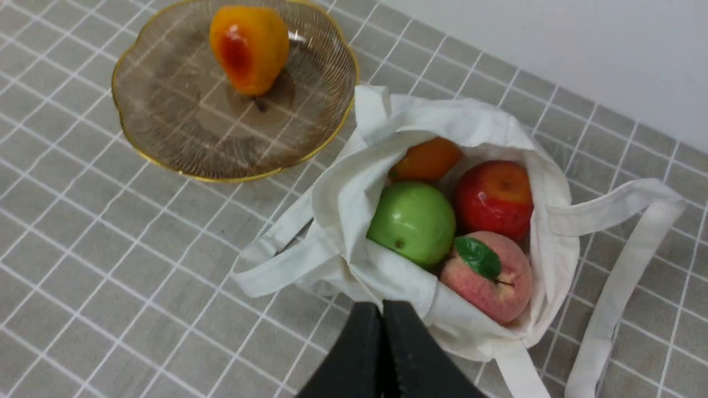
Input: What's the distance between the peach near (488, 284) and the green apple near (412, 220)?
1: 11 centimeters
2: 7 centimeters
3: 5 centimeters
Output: 2
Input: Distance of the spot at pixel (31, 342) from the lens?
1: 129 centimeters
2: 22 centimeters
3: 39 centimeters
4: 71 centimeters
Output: 3
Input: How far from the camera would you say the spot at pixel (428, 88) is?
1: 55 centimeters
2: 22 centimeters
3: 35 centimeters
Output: 1
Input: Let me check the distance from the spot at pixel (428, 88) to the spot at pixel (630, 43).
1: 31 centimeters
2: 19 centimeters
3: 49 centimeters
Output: 2
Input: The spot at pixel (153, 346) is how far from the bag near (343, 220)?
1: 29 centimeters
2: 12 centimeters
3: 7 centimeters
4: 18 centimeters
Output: 4
